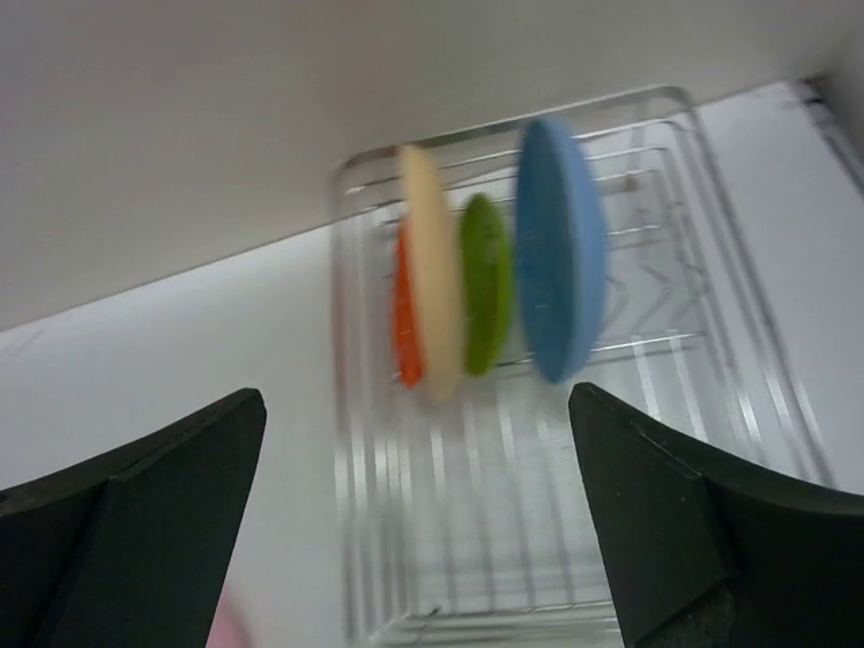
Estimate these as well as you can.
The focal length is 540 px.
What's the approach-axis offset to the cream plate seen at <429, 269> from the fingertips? about 14.7 cm
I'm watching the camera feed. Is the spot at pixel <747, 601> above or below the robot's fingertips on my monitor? below
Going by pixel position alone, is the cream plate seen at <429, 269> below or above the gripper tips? above
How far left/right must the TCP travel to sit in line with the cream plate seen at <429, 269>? 0.3 cm right
